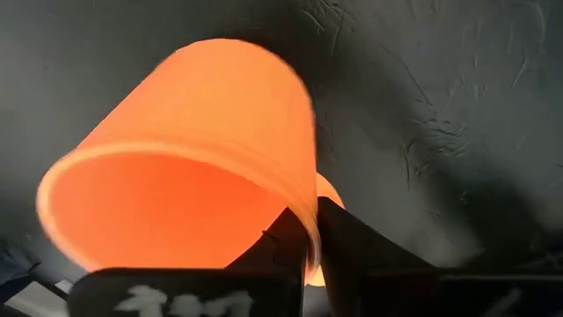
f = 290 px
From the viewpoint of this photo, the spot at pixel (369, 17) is 0.144 metres away.
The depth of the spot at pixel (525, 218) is 0.199 metres.
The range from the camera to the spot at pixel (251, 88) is 0.109 metres.
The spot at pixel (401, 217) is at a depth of 0.204 metres.
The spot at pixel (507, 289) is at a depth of 0.033 metres.
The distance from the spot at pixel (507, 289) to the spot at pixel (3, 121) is 0.259 metres.
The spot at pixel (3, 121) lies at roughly 0.183 metres from the camera.
